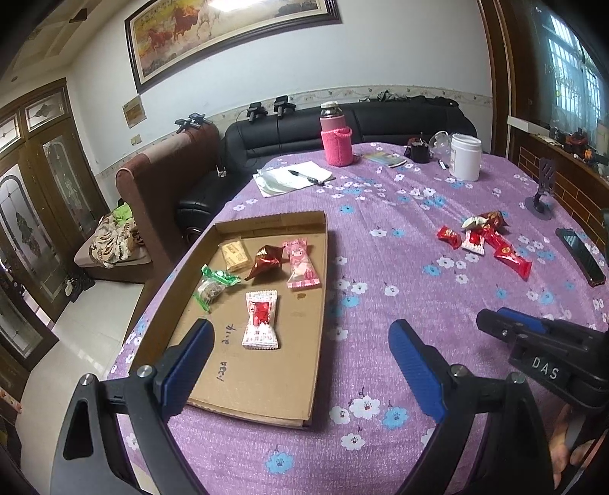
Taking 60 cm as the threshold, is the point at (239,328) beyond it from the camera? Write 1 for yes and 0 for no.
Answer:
0
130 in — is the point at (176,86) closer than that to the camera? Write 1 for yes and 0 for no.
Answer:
1
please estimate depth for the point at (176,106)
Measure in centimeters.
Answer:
156.2 cm.
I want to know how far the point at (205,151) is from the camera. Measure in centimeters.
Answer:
153.8 cm.
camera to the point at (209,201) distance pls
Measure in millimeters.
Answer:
1289 mm.
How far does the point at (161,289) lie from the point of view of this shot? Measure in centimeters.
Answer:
34.1 cm.
